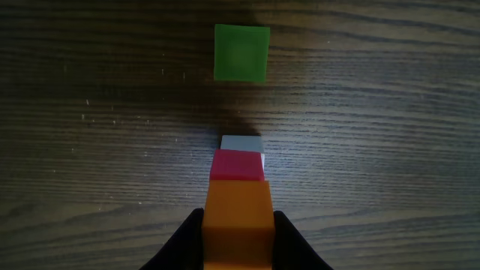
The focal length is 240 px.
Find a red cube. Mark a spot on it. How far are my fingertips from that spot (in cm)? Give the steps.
Where the fingertips would meet: pixel (235, 225), depth ≈ 9.6 cm
Red cube: pixel (238, 165), depth ≈ 12.1 cm
Ahead = object depth - fingertip depth = 12.1 - 9.6 = 2.5 cm
Right of the fingertips ≈ 0.1 cm
Down from the fingertips ≈ -2.1 cm
Total distance = √(ahead² + right² + down²) = √(2.5² + 0.1² + (-2.1)²) = 3.3 cm
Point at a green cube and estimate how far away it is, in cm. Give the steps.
Position in the image: (240, 52)
Edge pixels: (240, 81), (242, 26)
Size in the image = √((242 - 240)² + (81 - 26)²) = 55 px
Physical size ≈ 2.5 cm
Depth = focal length × physical size / size in the image = 240 × 2.5 / 55 = 10.9 cm
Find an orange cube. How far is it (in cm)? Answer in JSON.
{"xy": [239, 202], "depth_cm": 9.1}
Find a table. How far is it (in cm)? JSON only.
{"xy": [91, 89], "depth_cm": 15.1}
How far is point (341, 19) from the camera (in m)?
0.134
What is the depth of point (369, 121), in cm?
15.5
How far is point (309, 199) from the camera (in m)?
0.178
